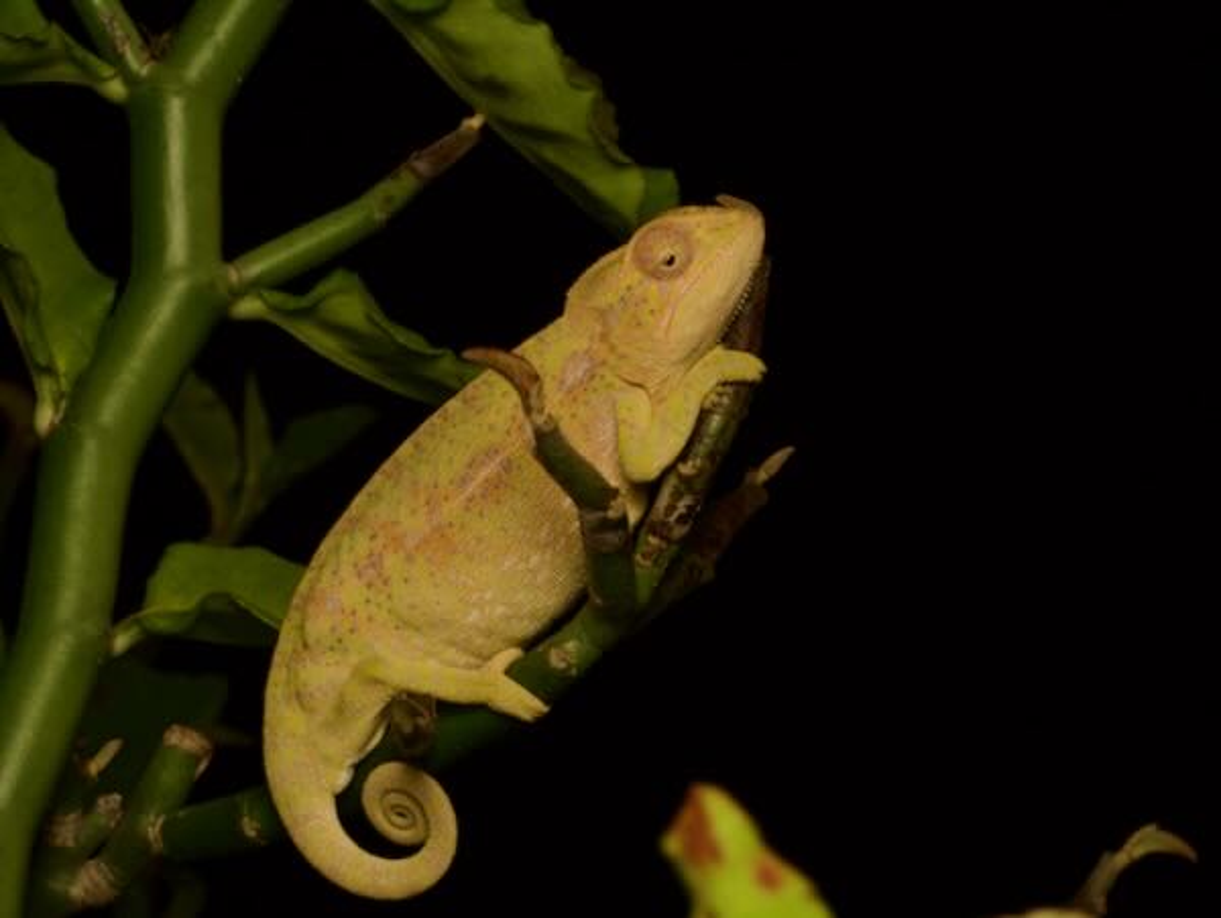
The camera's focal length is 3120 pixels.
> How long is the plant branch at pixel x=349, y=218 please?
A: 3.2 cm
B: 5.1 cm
B: 5.1 cm
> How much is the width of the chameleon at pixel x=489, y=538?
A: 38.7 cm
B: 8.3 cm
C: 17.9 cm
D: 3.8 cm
D: 3.8 cm
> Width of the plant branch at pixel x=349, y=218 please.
0.7 cm.
